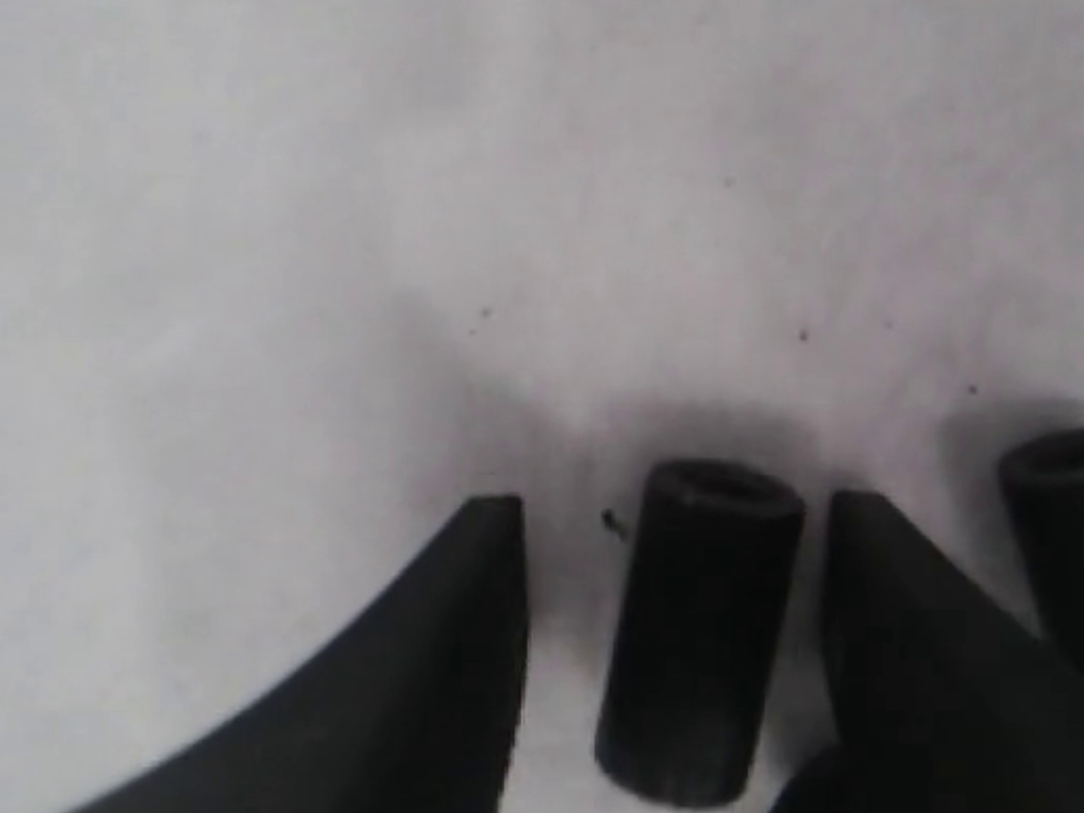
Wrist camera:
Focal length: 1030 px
(1) For my lab report, what is the width of the black sleeve (mm)?
Solution: 17mm
(2) The black sleeve, length end to end (mm)?
Solution: 35mm
(3) Depth reading at the black sleeve (mm)?
Solution: 103mm
